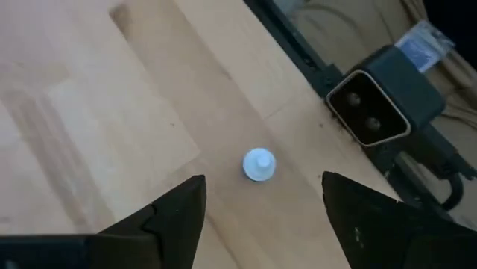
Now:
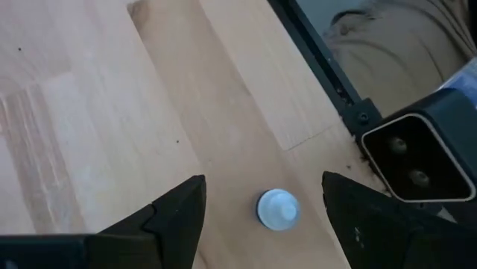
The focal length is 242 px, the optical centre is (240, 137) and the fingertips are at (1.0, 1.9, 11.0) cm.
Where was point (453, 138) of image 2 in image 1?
[390, 86]
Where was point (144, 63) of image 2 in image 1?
[133, 62]
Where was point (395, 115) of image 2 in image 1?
[347, 74]
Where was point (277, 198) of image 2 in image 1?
[255, 153]
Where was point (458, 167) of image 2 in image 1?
[397, 109]
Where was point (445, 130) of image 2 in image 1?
[383, 81]
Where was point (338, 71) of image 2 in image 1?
[304, 43]
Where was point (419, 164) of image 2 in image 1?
[372, 112]
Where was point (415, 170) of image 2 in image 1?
[370, 118]
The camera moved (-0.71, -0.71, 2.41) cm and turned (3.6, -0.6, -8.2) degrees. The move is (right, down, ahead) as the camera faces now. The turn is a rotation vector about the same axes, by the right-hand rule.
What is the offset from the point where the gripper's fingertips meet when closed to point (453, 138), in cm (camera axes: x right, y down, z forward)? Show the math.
Same point in image 1: (390, 86)
Lens distortion: small
Corrected for the turn = (390, 86) rotated by (-3.6, 0.6, 8.2) degrees = (397, 123)
Disparity in x = 397 - 453 = -56 px
Pixels from centre = 397 - 240 = 157 px
Depth = (focal length * move right - pixels from centre * move ahead) / disparity = (242 * (-0.71) - 157 * 2.41) / (-56) = (-171.82 - 378.37) / (-56) = -550.19 / (-56) = 9.8 cm
Right of the camera ~ 8.8 cm
Down from the camera ~ 0.1 cm
From the fingertips = (right, down, depth) - fingertips = (8.8, 0.1, 9.8) - (1.0, 1.9, 11.0) = (7.8, -1.8, -1.2) cm
If I closed now, would that point be between the fingertips? no
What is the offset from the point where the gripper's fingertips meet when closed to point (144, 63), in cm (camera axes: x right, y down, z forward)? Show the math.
Same point in image 1: (133, 62)
Lens distortion: small
Corrected for the turn = (133, 62) rotated by (-3.6, 0.6, 8.2) degrees = (148, 65)
Disparity in x = 148 - 144 = 4 px, too small to triangulate
Estimated depth ~ 15.3 cm
Right of the camera = (x - centre x) * depth / focal length = (144 - 240) * 15.3 / 242 = -6.1 cm
Down from the camera = (y - centre y) * depth / focal length = (63 - 137) * 15.3 / 242 = -4.7 cm
From the fingertips = (right, down, depth) - fingertips = (-6.1, -4.7, 15.3) - (1.0, 1.9, 11.0) = (-7.1, -6.6, 4.3) cm
If I closed now, would that point be between the fingertips? no
